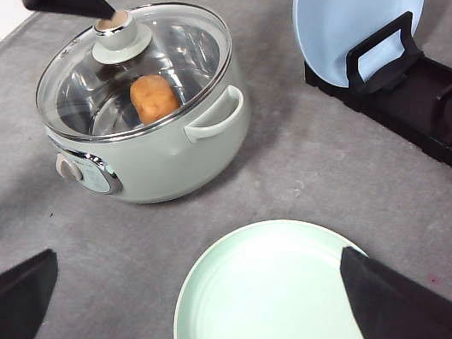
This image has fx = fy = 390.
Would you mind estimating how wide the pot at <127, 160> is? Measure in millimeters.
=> 225 millimeters.
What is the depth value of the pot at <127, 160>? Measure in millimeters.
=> 402 millimeters.
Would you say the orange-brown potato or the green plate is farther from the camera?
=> The orange-brown potato.
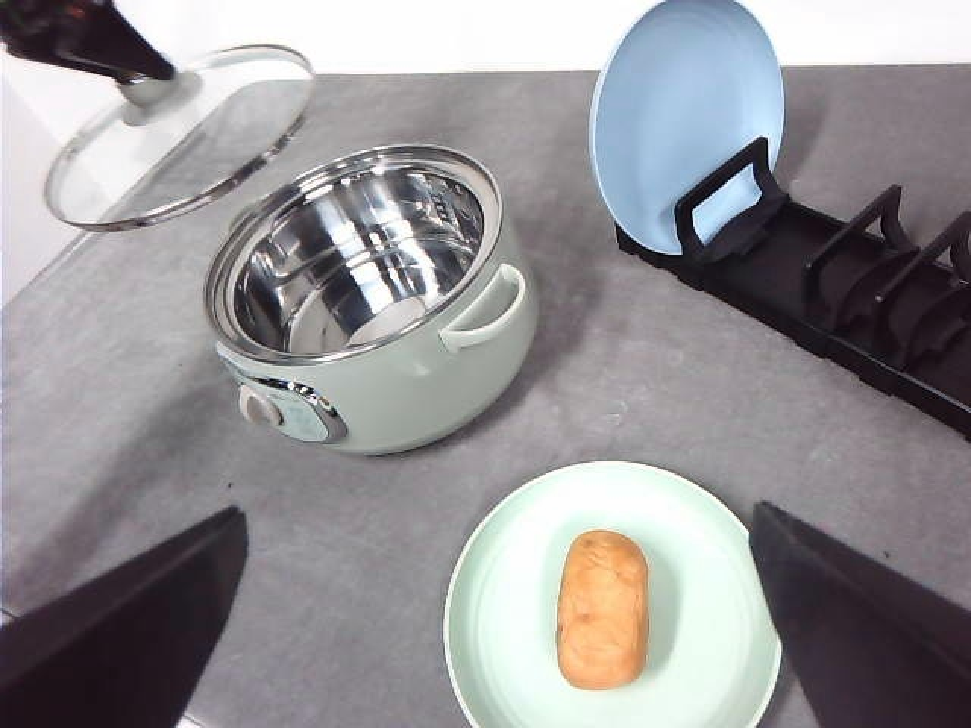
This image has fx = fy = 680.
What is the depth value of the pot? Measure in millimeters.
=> 620 millimeters.
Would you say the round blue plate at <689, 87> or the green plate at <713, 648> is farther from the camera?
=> The round blue plate.
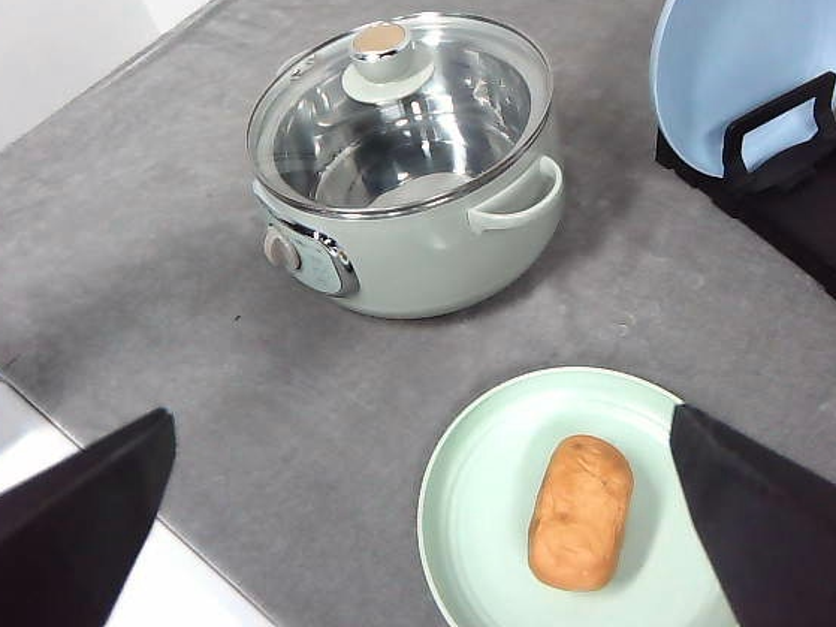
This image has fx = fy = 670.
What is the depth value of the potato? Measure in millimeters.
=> 383 millimeters.
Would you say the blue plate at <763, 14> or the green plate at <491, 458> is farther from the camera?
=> The blue plate.
